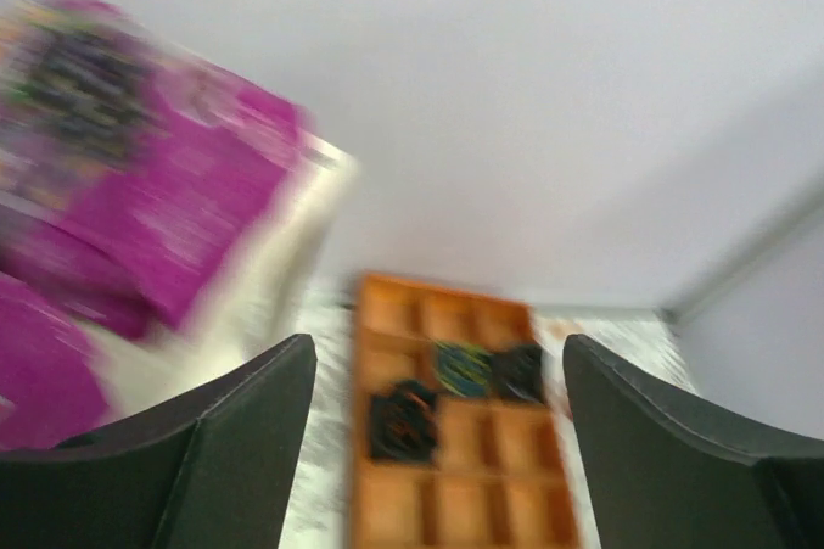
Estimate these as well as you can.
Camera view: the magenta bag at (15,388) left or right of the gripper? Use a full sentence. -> In this image, the magenta bag at (15,388) sits on the gripper's left.
